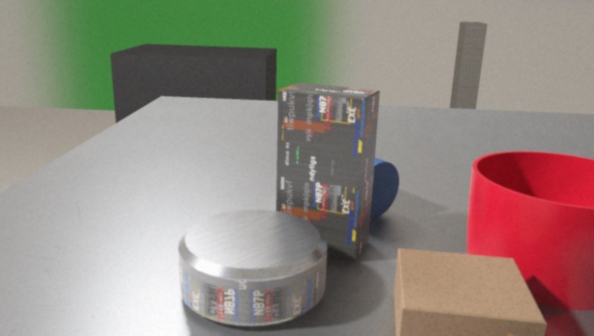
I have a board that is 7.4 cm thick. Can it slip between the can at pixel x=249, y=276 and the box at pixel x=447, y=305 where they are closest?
No
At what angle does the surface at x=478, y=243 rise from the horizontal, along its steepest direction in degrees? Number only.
85
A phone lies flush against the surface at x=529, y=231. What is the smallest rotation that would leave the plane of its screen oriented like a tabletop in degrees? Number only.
87
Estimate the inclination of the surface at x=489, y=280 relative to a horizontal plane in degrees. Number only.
0
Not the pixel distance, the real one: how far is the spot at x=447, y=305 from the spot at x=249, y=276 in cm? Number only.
9.7
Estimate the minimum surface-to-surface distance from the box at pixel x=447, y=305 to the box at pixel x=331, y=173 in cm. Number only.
4.2
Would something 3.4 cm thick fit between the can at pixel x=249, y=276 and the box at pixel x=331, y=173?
No
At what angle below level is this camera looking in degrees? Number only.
18
